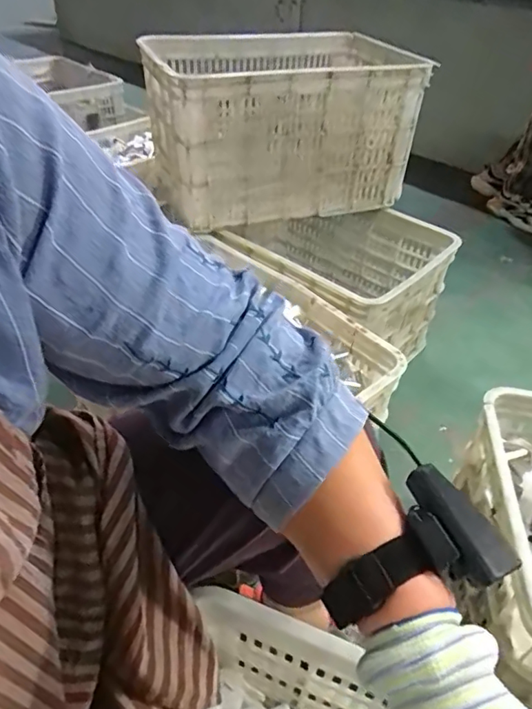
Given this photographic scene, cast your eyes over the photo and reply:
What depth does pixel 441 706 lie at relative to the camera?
232 millimetres

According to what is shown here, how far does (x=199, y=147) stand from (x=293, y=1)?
1.497 metres

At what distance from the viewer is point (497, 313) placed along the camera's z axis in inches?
52.96

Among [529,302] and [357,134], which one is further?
[529,302]

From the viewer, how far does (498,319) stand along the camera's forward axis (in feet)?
4.330

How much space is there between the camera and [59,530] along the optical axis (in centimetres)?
39.8

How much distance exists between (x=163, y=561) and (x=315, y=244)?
1.007 metres

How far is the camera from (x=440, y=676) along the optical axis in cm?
23.6

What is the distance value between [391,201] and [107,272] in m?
0.991

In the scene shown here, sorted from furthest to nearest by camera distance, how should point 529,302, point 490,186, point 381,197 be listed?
point 490,186
point 529,302
point 381,197

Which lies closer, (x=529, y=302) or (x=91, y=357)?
(x=91, y=357)

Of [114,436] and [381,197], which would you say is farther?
[381,197]

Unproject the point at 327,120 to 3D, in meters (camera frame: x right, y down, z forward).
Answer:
(0.120, -0.457, 0.987)

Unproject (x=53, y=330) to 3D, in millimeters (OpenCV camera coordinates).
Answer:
(-109, -12, 261)

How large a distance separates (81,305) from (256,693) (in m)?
0.545

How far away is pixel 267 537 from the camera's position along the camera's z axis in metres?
0.452

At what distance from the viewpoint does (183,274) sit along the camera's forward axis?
0.291 m

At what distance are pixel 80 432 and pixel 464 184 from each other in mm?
1906

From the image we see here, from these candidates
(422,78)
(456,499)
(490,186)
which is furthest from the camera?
(490,186)

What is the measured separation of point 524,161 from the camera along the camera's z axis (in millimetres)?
1603

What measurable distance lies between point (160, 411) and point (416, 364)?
97.6 cm

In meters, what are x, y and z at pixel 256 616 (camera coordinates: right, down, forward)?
(-0.010, 0.250, 0.482)

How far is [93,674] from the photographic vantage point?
0.405 m
